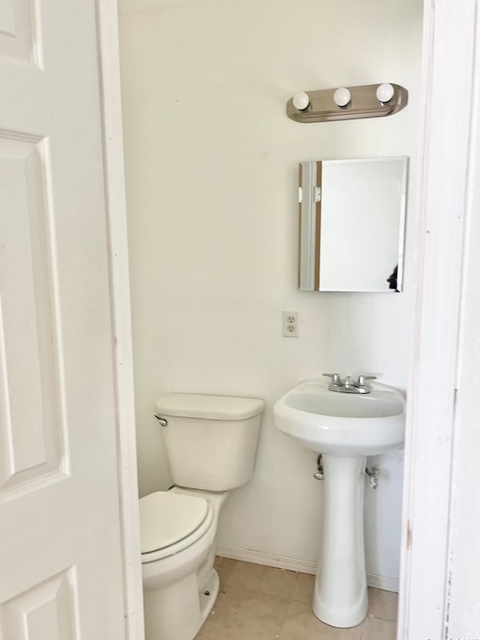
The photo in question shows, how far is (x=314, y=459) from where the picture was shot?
2.02 metres

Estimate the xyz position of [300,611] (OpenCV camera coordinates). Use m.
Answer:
(0.23, 1.11, 1.86)

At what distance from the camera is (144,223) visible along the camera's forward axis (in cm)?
215

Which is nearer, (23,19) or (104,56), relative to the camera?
(23,19)

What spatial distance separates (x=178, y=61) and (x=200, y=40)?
4.8 inches

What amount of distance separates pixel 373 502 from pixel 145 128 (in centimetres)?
182

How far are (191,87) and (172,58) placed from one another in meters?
0.15

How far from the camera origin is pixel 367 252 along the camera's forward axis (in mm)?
1840

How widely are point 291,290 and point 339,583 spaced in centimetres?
111

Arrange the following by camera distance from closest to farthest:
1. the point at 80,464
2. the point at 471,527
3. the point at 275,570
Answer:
the point at 471,527, the point at 80,464, the point at 275,570

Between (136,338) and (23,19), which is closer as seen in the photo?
(23,19)

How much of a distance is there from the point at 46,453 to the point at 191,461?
1193 mm

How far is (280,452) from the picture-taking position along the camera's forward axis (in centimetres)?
206

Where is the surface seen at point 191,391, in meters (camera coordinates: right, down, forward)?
(-0.21, 0.32, 2.16)

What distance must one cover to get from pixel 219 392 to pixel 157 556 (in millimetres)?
749

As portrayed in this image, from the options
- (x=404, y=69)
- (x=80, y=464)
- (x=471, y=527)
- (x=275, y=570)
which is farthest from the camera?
(x=275, y=570)

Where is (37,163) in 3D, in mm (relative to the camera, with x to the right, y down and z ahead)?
(-335, -257, 806)

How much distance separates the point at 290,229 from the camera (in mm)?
1946

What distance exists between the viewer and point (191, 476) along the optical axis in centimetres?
200

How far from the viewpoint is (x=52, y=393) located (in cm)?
86

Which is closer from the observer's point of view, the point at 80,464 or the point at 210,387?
the point at 80,464

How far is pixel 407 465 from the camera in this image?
2.95 ft

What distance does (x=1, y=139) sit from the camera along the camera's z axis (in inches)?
29.6
